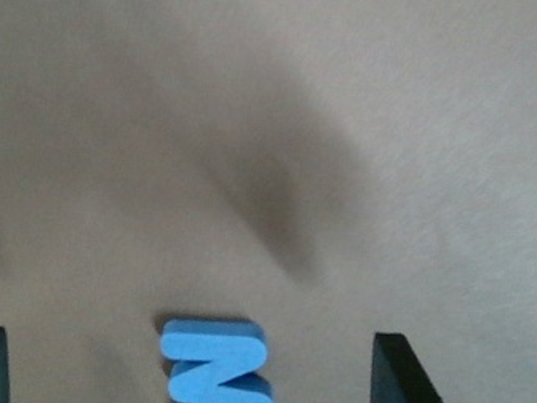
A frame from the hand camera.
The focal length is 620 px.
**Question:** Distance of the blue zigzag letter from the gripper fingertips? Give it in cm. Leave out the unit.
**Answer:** 3

